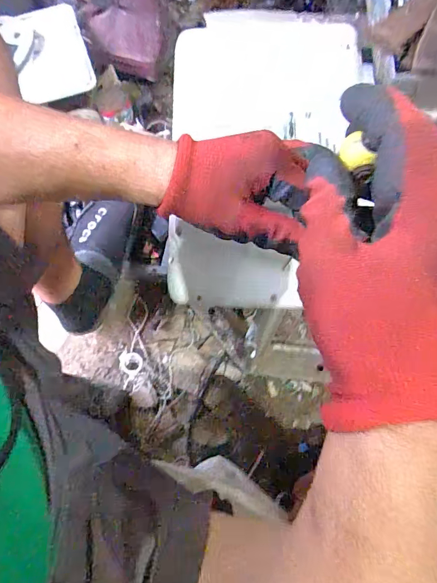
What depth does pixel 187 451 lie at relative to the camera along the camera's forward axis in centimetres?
71.8

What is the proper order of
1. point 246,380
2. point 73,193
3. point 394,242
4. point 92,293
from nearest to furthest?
1. point 394,242
2. point 73,193
3. point 92,293
4. point 246,380

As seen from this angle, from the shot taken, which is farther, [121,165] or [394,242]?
[121,165]

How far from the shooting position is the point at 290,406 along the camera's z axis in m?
0.733

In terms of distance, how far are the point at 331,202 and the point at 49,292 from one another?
47.3 centimetres

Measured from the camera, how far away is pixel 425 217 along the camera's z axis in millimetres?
154

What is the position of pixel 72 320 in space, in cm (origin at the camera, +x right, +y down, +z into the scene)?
(-25.7, 5.2, 69.0)

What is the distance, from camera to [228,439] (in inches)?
28.62

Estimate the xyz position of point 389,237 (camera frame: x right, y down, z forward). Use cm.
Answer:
(7.0, -2.2, 16.2)

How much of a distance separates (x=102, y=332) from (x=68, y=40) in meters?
0.608

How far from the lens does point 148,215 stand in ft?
2.392

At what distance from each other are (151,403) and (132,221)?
34.1 cm

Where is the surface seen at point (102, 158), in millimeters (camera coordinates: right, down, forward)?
(-82, -94, 281)

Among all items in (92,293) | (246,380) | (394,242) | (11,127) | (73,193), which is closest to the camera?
(394,242)

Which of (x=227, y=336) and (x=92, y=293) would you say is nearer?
(x=92, y=293)

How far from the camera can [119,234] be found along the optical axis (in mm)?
730

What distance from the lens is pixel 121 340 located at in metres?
0.785

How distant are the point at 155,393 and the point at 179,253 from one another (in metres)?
0.417

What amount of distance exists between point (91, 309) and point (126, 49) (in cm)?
68.5

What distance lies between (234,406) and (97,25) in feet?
3.007

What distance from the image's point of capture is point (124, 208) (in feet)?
2.359

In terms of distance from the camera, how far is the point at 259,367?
745mm

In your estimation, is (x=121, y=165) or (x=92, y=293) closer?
(x=121, y=165)
